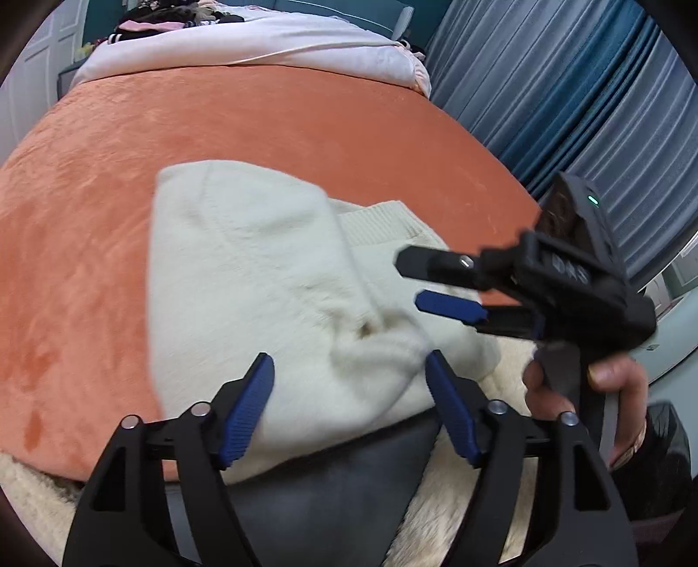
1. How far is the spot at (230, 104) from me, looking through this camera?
42.1 centimeters
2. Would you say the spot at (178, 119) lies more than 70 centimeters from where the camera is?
nope
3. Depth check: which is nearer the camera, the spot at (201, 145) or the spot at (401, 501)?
the spot at (401, 501)
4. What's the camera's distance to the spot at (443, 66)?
140.4 centimeters
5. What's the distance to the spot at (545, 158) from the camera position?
100.2 centimeters
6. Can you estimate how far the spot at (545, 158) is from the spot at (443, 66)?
107.8 centimeters
